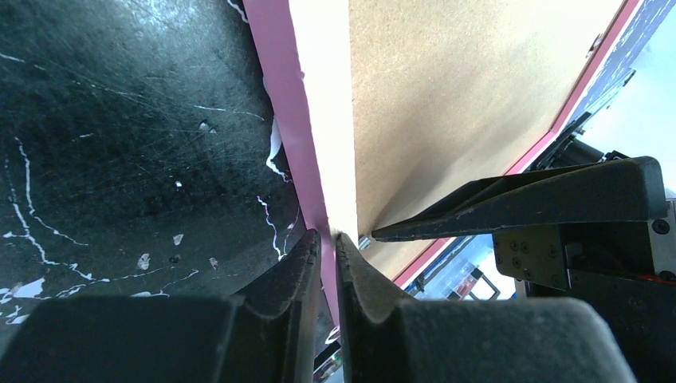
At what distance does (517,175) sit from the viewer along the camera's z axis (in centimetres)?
18.3

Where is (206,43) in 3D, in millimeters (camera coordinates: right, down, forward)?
(-29, -35, 80)

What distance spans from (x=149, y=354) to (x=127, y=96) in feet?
0.210

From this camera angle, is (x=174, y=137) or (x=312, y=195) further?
(x=312, y=195)

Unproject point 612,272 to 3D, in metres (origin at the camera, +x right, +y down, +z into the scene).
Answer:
(0.125, 0.034, 0.151)

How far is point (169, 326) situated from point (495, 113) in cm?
24.6

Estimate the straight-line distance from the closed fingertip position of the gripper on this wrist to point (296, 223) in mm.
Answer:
16

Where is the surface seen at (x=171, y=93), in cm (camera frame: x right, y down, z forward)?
(-3.8, -2.4, 8.1)

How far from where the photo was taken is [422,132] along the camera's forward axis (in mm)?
175

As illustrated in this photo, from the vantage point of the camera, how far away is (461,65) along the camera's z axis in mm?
159

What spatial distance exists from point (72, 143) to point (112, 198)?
0.73 inches

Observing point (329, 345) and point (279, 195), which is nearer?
point (279, 195)

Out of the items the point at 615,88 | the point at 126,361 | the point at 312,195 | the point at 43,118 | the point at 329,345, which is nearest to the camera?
the point at 126,361

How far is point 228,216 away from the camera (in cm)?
12.2

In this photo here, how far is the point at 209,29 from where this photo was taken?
0.256ft

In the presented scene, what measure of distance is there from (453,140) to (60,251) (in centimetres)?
19.7

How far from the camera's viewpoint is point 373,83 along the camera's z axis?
124mm

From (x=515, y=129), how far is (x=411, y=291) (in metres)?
0.255

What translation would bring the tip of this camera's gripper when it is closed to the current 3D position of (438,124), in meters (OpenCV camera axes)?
(0.059, -0.055, 0.032)

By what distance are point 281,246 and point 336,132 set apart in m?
0.074

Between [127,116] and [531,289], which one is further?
[531,289]

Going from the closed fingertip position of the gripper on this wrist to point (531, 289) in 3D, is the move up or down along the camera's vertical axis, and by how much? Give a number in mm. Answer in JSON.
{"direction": "down", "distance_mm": 37}

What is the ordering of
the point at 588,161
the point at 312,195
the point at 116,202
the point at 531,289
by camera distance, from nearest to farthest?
the point at 116,202
the point at 312,195
the point at 531,289
the point at 588,161

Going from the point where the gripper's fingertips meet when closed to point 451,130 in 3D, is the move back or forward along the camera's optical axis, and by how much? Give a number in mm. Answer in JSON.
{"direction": "forward", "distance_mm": 50}

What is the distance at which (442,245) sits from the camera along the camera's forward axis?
0.327m

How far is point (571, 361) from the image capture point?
0.097 feet

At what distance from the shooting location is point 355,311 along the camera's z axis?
6.7 centimetres
